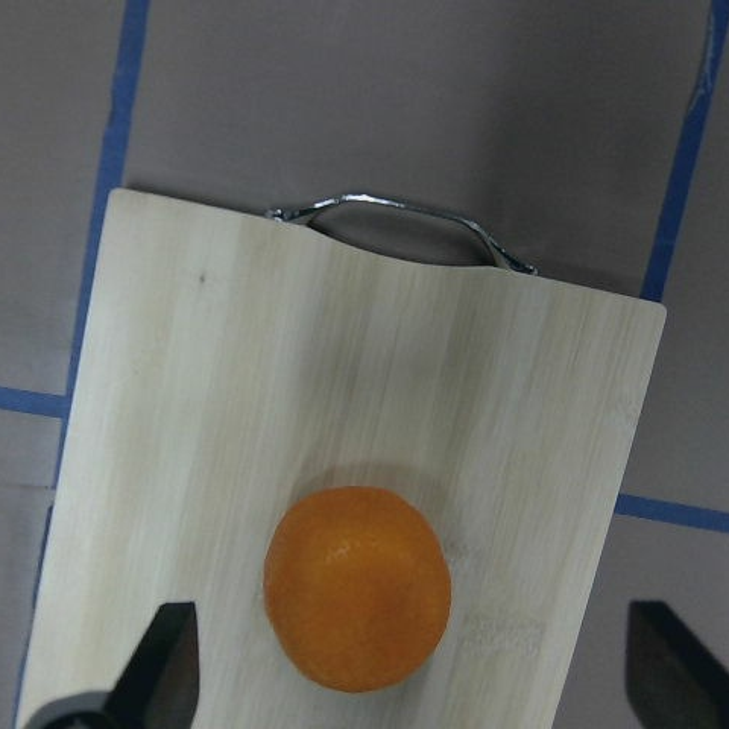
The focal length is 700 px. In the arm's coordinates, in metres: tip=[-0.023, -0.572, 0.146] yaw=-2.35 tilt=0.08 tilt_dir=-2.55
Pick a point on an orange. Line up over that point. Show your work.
Orange: pixel (356, 573)
Spot straight below the gripper: (357, 456)
Error right in the picture ≈ -0.006 m
Error up in the picture ≈ -0.025 m
Picture right, in the arm's axes = (cos(yaw), sin(yaw)) = (cos(-2.35), sin(-2.35)) = (-0.703, -0.711)
Picture up, in the arm's axes = (-sin(yaw), cos(yaw)) = (0.711, -0.703)
Move = error right * picture right + error up * picture up = -0.006 * (-0.703, -0.711) + (-0.025) * (0.711, -0.703) = (-0.014, 0.022) m
Goal = tip + move = (-0.023, -0.572) + (-0.014, 0.022) = (-0.037, -0.550) m
Distance to move = sqrt((-0.014)^2 + 0.022^2) = 0.026 m
Lined up already (within 0.02 m)? 0.026 >= 0.02, so no
